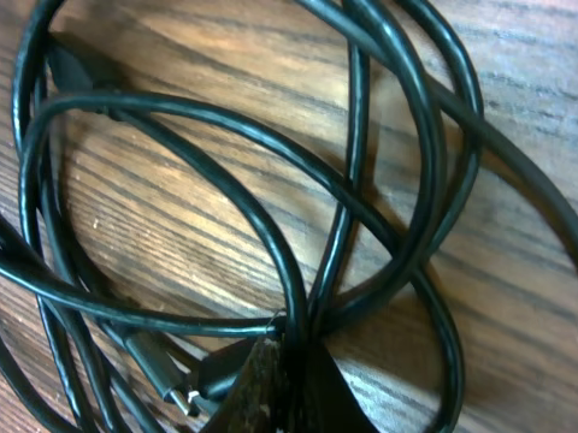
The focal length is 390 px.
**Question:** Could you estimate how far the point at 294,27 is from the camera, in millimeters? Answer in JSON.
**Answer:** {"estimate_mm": 101}

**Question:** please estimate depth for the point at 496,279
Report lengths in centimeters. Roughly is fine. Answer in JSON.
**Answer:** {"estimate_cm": 9}

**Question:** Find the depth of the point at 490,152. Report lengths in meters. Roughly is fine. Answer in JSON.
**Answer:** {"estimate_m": 0.09}

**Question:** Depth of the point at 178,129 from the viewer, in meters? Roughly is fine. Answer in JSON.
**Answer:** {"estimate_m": 0.12}

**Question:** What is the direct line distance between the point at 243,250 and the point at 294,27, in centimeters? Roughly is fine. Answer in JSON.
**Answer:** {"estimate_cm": 6}

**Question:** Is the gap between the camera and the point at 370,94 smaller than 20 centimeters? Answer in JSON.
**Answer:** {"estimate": true}

